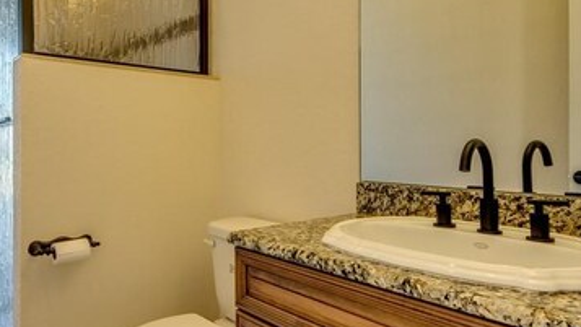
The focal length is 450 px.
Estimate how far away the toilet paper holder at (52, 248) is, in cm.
153.5
